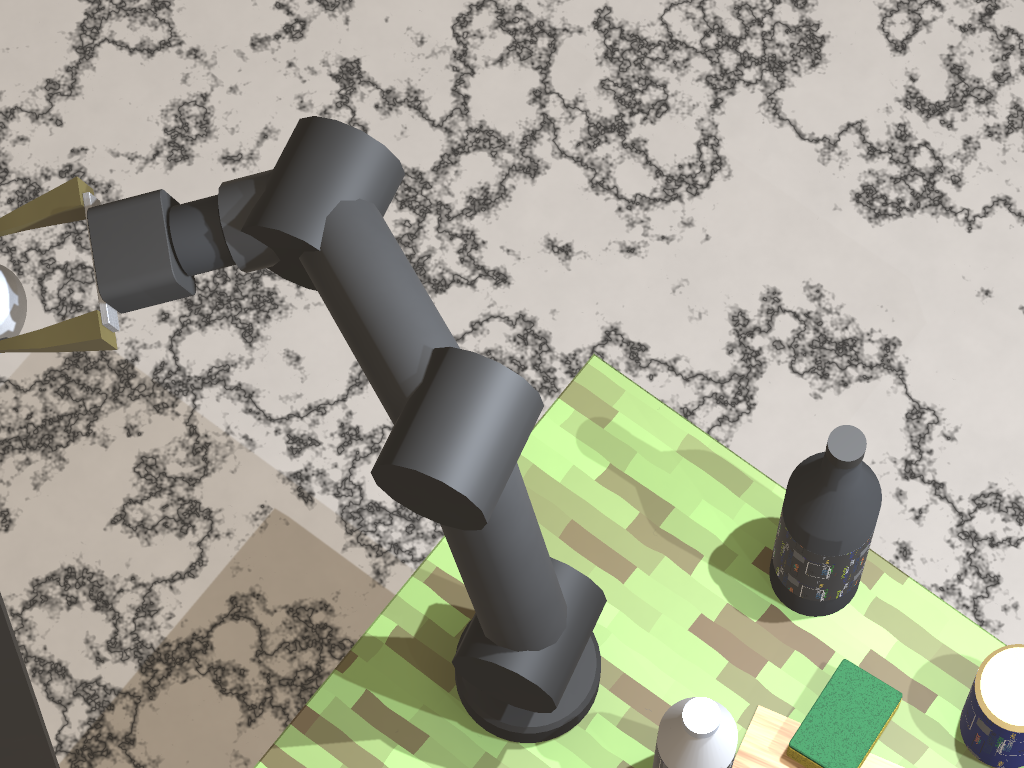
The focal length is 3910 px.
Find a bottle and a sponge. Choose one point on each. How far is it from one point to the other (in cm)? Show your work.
Bottle: at (826, 527), depth ≈ 306.8 cm
Sponge: at (844, 720), depth ≈ 318.1 cm
Difference in the image plane ≈ 16.3 cm
Depth difference = 318.1 - 306.8 = 11.3 cm
Distance = sqrt(difference in the image plane^2 + depth difference^2) = sqrt(16.3^2 + 11.3^2) = 19.8 cm
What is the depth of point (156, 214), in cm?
293.1
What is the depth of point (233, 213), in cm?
290.7
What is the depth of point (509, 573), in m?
2.936
